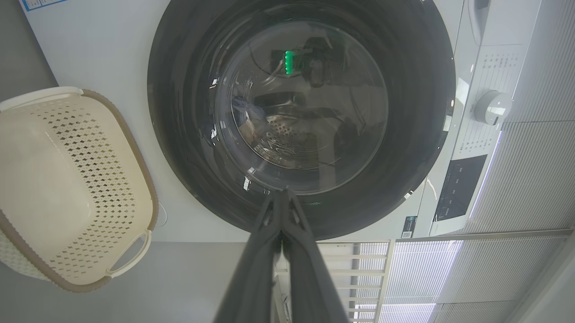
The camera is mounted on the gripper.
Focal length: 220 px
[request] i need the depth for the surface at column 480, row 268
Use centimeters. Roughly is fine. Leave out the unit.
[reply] 78
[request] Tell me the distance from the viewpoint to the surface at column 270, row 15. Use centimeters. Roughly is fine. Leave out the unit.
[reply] 31
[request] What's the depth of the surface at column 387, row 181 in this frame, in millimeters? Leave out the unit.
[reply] 397
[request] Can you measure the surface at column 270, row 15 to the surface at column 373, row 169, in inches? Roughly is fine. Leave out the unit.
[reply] 12
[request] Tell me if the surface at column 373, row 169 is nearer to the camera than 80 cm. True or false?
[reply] True.
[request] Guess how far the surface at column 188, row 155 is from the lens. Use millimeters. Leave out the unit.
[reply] 401
